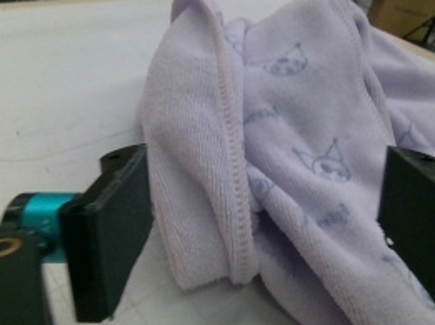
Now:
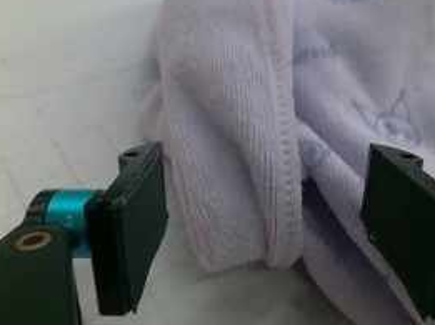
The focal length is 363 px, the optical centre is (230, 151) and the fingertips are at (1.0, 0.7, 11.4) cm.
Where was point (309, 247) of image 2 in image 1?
[263, 264]
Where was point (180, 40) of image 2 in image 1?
[158, 110]
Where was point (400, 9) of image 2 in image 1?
[326, 78]
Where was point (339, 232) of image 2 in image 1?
[288, 251]
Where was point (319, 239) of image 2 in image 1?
[271, 258]
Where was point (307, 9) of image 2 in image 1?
[255, 82]
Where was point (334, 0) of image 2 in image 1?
[274, 75]
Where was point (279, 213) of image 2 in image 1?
[234, 235]
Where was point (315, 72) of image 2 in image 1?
[262, 128]
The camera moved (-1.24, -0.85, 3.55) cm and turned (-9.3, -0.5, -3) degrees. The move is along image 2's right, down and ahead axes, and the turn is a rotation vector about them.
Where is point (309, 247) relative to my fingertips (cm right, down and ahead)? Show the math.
Same point in image 1: (263, 264)
Lens distortion: small
With the camera's turn undone = (263, 264) rotated by (9.3, 0.5, 3) degrees = (261, 204)
Shift in x = 261 − 309 = -48 px
Pixels from centre = 261 − 230 = 31 px
Depth = (focal length × move right − pixels from centre × move ahead) / shift = (363 × (-1.24) − 31 × 3.55) / (-48) = (-450.12 − 110.05) / (-48) = -560.17 / (-48) = 11.7 cm
Right of the camera = (x − centre x) × depth / focal length = (309 − 230) × 11.7 / 363 = 2.5 cm
Down from the camera = (y − centre y) × depth / focal length = (247 − 151) × 11.7 / 363 = 3.1 cm
Offset = (right, down, depth) − fingertips = (2.5, 3.1, 11.7) − (1.0, 0.7, 11.4) = (1.5, 2.4, 0.3) cm
Between the fingers? no
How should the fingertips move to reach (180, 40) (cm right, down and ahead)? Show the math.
Same point in image 1: (158, 110)
Lens distortion: small
With the camera's turn undone = (158, 110) rotated by (9.3, 0.5, 3) degrees = (163, 45)
Shift in x = 163 − 180 = -17 px
Pixels from centre = 163 − 230 = -67 px
Depth = (focal length × move right − pixels from centre × move ahead) / shift = (363 × (-1.24) − (-67) × 3.55) / (-17) = (-450.12 − (-237.85)) / (-17) = -212.27 / (-17) = 12.5 cm
Right of the camera = (x − centre x) × depth / focal length = (180 − 230) × 12.5 / 363 = -1.7 cm
Down from the camera = (y − centre y) × depth / focal length = (40 − 151) × 12.5 / 363 = -3.8 cm
Offset = (right, down, depth) − fingertips = (-1.7, -3.8, 12.5) − (1.0, 0.7, 11.4) = (-2.7, -4.5, 1.1) cm
Between the fingers? no
